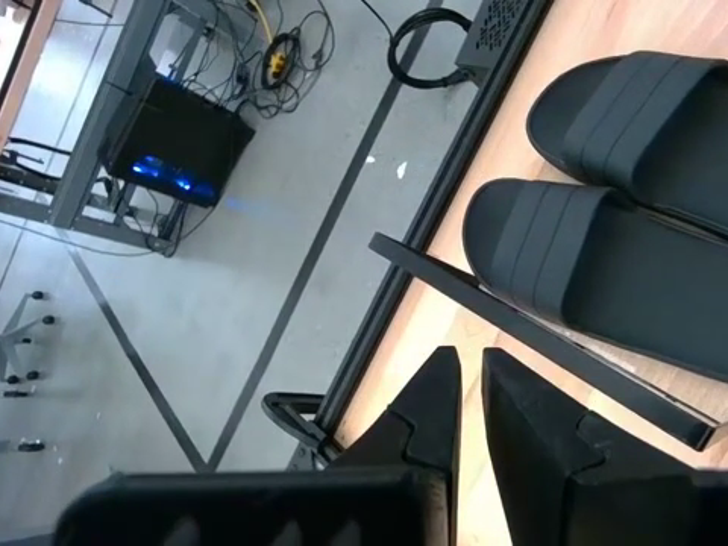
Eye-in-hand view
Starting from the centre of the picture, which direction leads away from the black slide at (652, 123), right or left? Left
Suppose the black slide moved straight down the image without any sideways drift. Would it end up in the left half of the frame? No
